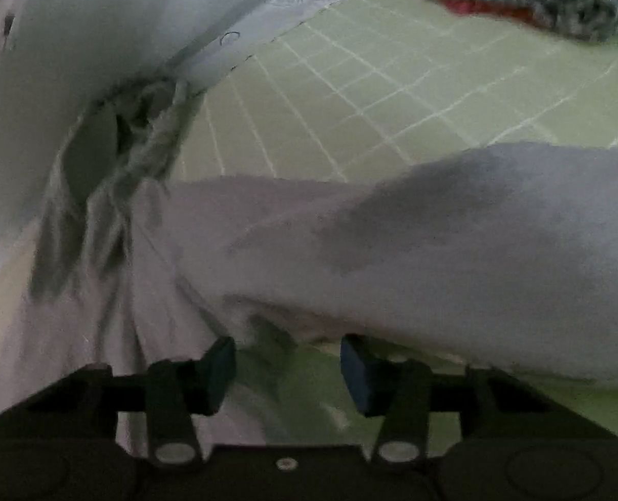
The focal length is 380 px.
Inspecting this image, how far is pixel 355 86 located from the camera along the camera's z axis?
0.261 m

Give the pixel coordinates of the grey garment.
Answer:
(462, 253)

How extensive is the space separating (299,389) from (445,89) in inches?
7.73

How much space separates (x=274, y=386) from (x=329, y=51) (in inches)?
11.29

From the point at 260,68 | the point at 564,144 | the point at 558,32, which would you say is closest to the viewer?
the point at 564,144

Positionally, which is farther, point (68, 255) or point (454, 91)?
point (68, 255)

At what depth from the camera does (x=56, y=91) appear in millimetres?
348

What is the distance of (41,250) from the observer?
292 millimetres

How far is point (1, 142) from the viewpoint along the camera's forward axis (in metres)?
0.347

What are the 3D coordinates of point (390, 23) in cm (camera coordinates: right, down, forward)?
(7.7, -20.7, 30.0)

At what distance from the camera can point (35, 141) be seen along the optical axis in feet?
1.234

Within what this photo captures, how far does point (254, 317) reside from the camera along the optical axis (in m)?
0.164

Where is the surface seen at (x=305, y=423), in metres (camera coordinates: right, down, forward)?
(-0.001, 0.066, 0.136)

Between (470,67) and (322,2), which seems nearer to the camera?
(470,67)

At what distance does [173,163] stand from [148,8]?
20.2 cm

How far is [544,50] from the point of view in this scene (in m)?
0.199

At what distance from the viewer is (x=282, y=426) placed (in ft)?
0.451

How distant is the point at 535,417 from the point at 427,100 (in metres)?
0.206
